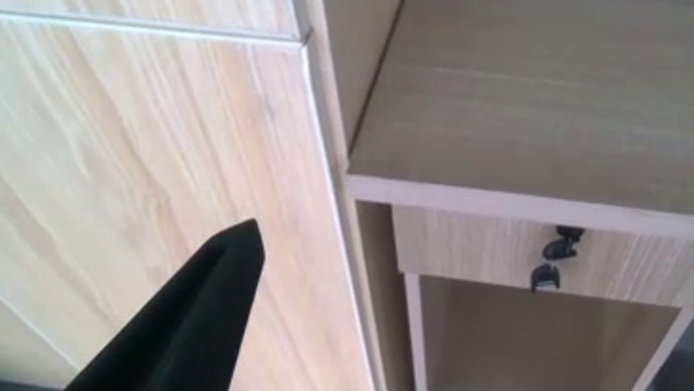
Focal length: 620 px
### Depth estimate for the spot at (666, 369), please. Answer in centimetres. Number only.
104.6

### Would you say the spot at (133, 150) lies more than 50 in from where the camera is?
no

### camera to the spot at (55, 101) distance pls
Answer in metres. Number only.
0.497

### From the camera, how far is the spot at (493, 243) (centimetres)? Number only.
51.3

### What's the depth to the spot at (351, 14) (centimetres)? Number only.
46.1

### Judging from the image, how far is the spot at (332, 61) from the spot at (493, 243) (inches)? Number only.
7.9

